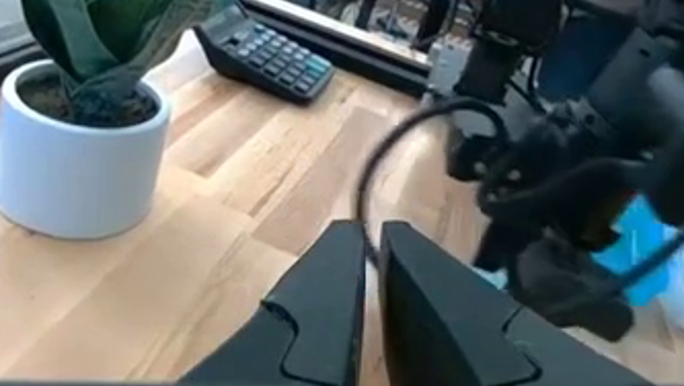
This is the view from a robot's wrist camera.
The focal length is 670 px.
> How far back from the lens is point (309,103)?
0.680 m
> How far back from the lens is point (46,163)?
0.365 m
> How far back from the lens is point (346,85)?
0.752 m
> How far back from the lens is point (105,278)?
0.376 m
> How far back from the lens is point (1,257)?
0.362 m
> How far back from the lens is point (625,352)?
0.473 m
